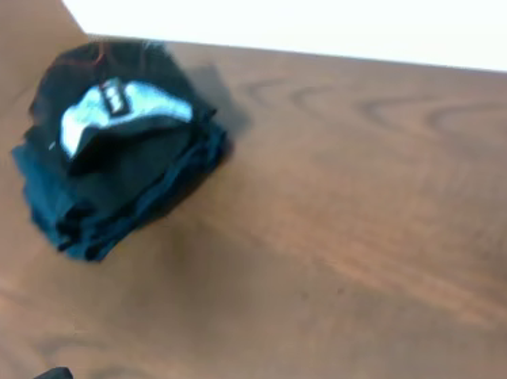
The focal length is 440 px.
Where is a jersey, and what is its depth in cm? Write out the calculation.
Location: (118, 141)
Edges: (46, 72), (164, 214)
Size in pixels = √((164 − 46)² + (214 − 72)²) = 185 px
Real size ≈ 24.4 cm
Depth = focal length × real size ÷ size in pixels = 440 × 24.4 ÷ 185 = 58.0 cm
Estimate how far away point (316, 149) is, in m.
0.584
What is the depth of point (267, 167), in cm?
59.2
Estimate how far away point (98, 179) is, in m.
0.546
